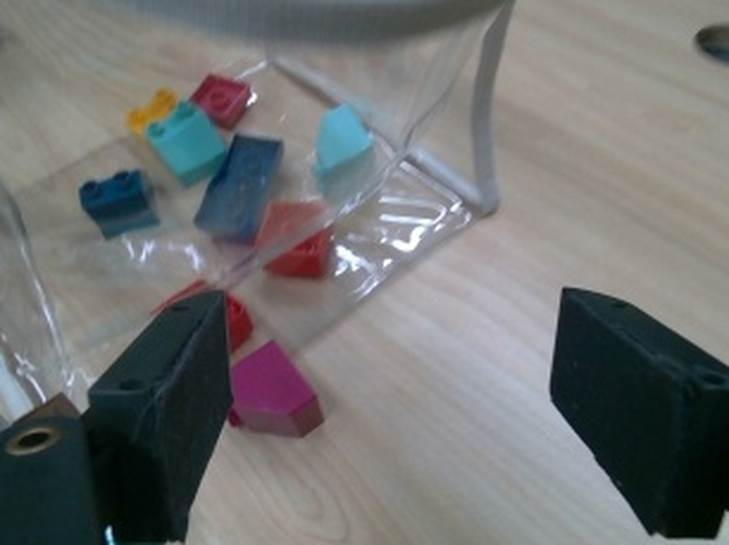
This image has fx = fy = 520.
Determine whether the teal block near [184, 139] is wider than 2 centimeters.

yep

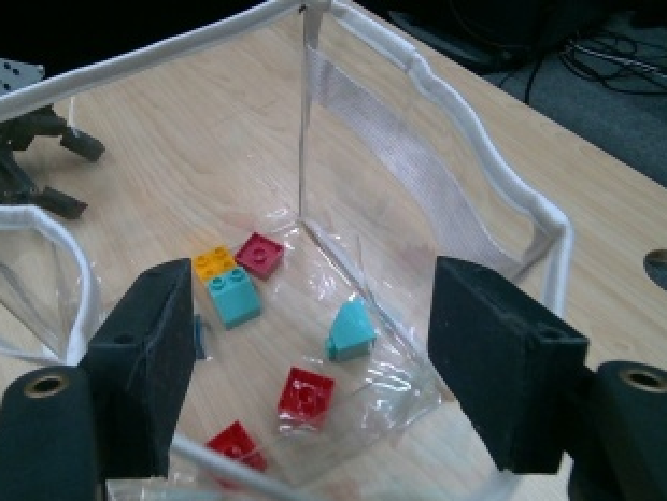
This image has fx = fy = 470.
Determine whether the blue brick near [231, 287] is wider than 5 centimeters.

nope

